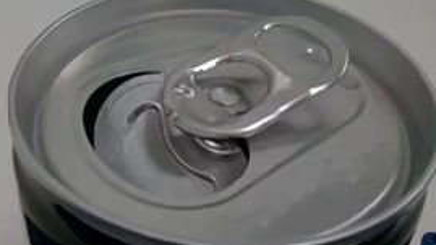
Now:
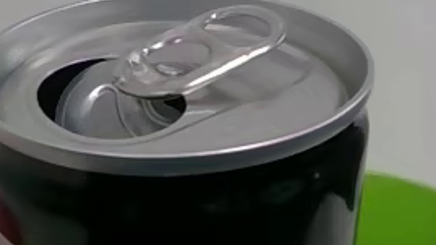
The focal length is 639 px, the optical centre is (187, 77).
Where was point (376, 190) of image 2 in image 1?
out of view
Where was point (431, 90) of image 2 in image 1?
out of view
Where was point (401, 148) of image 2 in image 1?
out of view
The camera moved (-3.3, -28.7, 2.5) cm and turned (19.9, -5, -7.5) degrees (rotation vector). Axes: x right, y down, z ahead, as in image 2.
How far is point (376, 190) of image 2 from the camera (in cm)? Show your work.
Same point in image 1: out of view, so can't triangulate
Estimated depth: about 47.7 cm
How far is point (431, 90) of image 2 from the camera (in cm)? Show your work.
Same point in image 1: out of view, so can't triangulate
Estimated depth: about 54.2 cm
